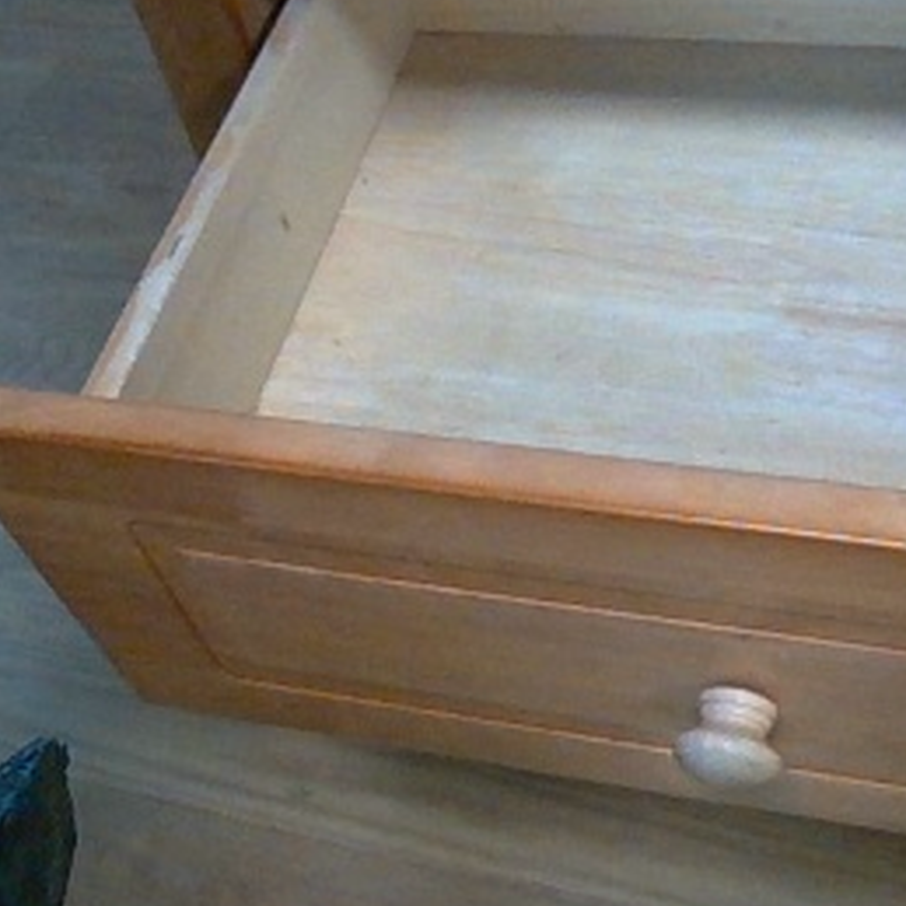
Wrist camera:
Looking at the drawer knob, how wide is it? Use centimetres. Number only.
2.0

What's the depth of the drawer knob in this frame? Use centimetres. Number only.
31.4

